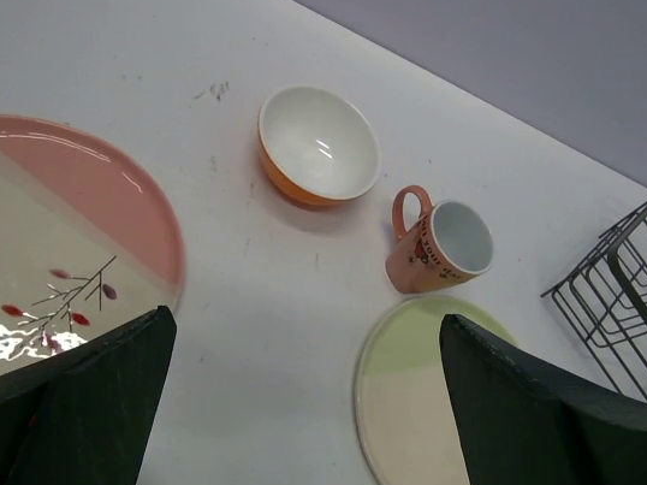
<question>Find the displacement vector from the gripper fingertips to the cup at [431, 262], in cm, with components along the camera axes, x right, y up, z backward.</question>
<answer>(9.4, 2.0, -23.8)</answer>
